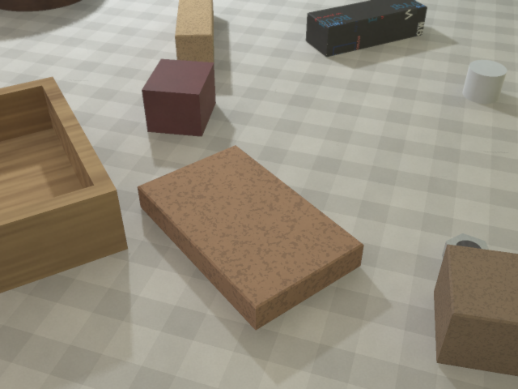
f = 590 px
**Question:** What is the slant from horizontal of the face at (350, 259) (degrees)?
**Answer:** 90

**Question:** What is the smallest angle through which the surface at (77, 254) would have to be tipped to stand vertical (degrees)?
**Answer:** 0

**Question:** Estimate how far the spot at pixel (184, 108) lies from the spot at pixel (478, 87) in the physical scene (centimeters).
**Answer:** 20

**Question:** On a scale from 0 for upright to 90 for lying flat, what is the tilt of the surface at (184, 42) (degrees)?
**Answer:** 0

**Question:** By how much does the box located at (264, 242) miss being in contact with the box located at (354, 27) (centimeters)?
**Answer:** 16

